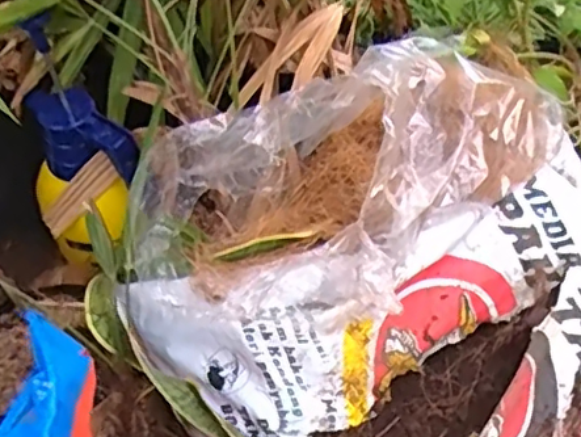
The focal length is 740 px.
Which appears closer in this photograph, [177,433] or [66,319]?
[177,433]

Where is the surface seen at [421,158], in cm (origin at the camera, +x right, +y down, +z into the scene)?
(11.3, -5.2, 63.2)

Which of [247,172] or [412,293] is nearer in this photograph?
[247,172]

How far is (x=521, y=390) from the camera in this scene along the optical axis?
0.619m

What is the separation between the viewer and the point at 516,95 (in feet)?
2.222

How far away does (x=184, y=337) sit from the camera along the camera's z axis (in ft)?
2.079

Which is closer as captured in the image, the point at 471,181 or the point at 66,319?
the point at 471,181

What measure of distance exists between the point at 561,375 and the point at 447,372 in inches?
4.15

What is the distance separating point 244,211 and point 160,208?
77 mm

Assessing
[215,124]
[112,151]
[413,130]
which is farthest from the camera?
[112,151]

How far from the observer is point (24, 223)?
103.6 centimetres

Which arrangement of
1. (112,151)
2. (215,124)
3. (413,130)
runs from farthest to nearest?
(112,151)
(413,130)
(215,124)

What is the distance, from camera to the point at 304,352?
1.984 feet

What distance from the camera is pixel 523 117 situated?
0.686 meters

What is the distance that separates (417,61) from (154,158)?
25.6 centimetres

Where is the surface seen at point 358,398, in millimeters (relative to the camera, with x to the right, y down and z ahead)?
(57, 151, 610)

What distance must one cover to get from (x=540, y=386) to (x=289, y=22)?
41.3cm

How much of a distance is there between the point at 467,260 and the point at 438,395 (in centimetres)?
13.0

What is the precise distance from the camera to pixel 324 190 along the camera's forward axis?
2.271ft

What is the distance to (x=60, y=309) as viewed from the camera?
772 mm

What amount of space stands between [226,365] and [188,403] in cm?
7.1

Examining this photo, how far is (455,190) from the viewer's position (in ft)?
2.105

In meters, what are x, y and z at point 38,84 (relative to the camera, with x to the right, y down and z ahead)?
(-0.248, -0.132, 0.756)
